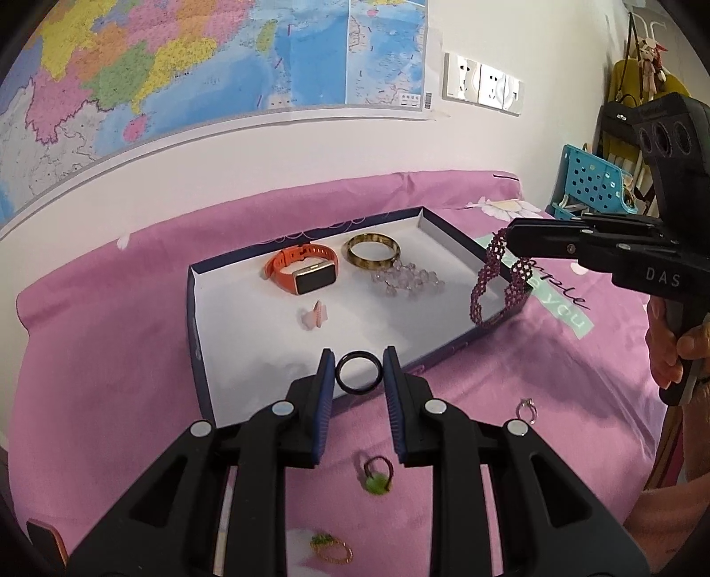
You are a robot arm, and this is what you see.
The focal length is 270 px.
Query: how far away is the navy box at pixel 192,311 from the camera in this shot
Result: Roughly 8.0 inches.
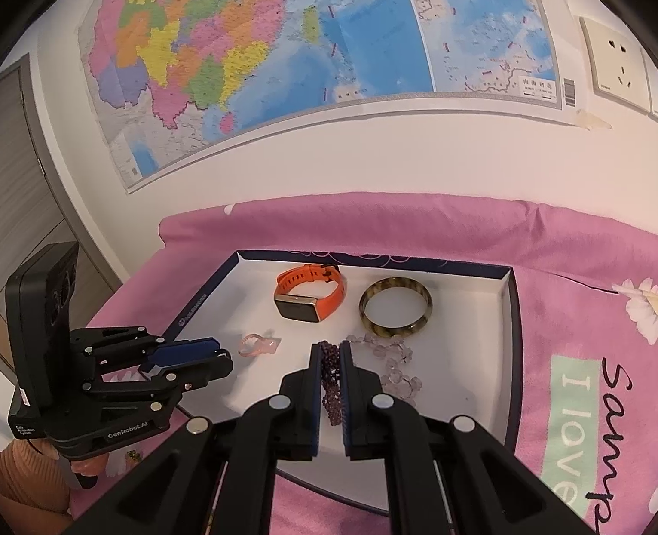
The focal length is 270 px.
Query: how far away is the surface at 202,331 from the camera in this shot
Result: Roughly 9.9 inches.
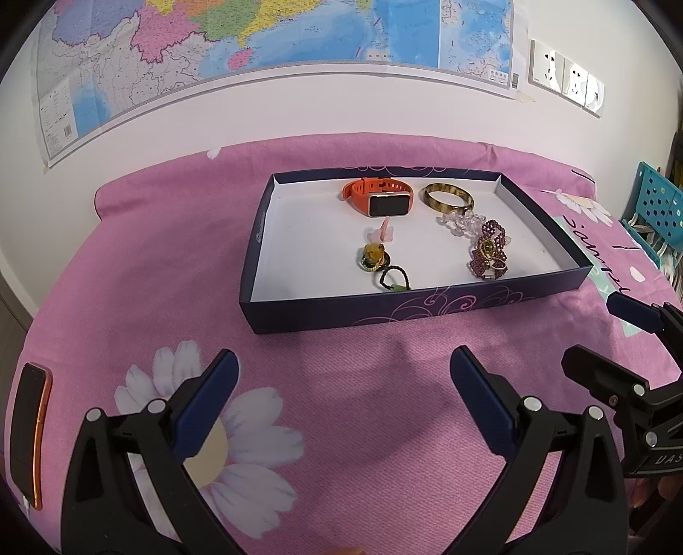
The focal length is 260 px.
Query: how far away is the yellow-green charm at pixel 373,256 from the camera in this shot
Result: Roughly 7.8 inches.
